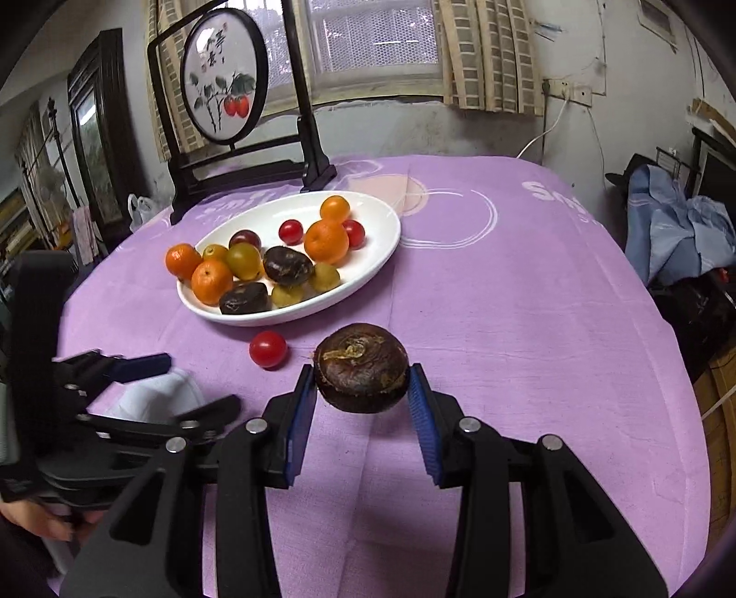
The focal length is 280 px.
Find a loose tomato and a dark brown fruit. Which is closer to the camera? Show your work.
Loose tomato: at (268, 348), depth ≈ 19.8 cm
Dark brown fruit: at (361, 367), depth ≈ 10.8 cm
Comparison: 10.8 < 19.8
Answer: dark brown fruit
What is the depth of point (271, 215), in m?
0.378
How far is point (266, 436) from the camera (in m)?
0.073
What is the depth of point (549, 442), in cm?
6.1
